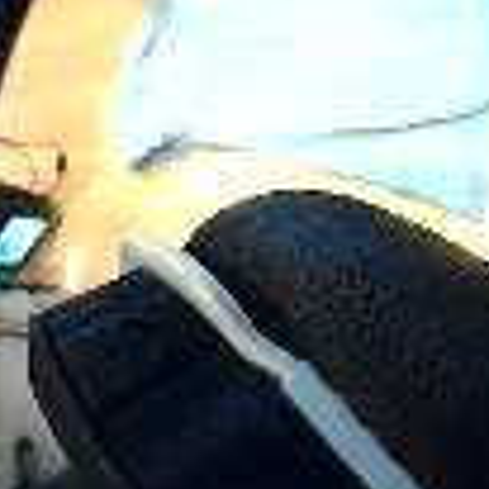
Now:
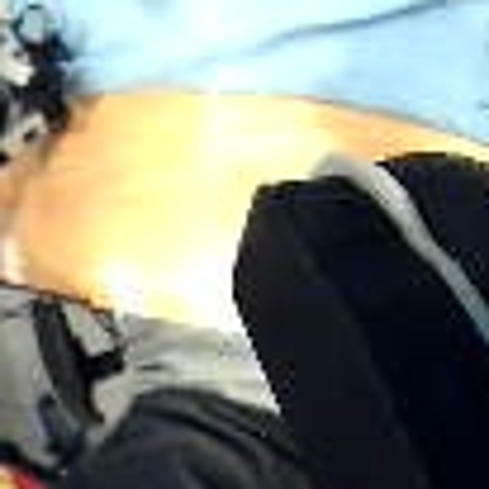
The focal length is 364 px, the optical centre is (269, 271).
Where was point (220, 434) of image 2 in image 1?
hidden
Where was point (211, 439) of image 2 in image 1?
hidden
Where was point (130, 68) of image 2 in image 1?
[218, 136]
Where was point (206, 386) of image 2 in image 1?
hidden
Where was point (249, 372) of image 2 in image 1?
hidden
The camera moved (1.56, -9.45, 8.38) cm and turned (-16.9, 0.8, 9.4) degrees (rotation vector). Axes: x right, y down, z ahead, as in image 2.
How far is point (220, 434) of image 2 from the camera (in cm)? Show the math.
Match in image 1: hidden, so can't triangulate
Estimated depth: about 45.2 cm
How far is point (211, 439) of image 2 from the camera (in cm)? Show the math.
Match in image 1: hidden, so can't triangulate
Estimated depth: about 44.2 cm
